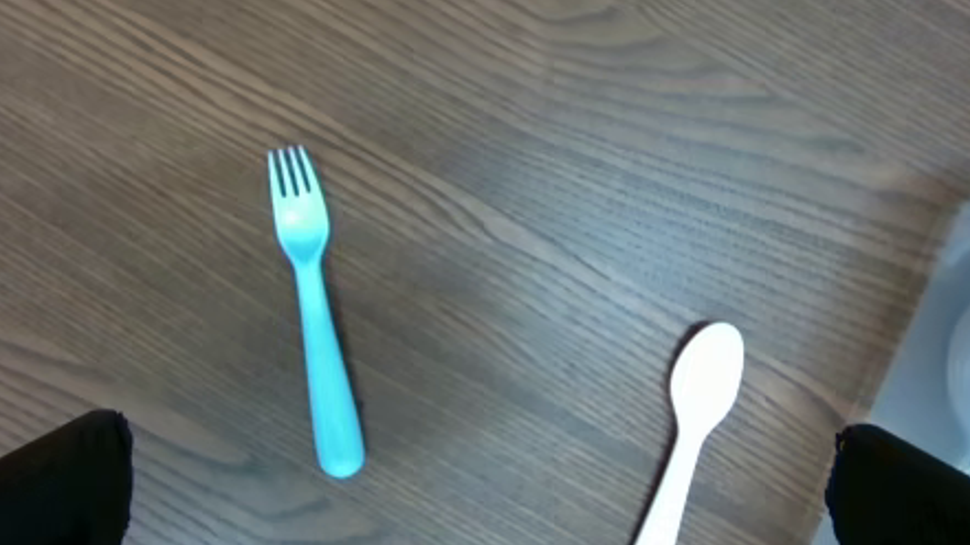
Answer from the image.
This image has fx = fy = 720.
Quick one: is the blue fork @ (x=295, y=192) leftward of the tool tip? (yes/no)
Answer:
Yes.
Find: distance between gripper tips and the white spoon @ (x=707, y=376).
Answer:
About 27.9 cm straight-line.
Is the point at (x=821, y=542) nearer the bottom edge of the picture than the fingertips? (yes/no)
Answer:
Yes.
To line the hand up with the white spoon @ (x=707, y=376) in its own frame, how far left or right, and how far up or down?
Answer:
You'd move 10.8 cm right and 16.0 cm down.
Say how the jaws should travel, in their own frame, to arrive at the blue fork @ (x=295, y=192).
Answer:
Go 9.2 cm left, 7.8 cm down and 23.9 cm forward.
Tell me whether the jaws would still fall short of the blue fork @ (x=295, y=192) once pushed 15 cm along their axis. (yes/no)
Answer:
Yes.
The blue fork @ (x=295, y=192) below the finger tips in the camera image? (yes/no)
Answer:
No.
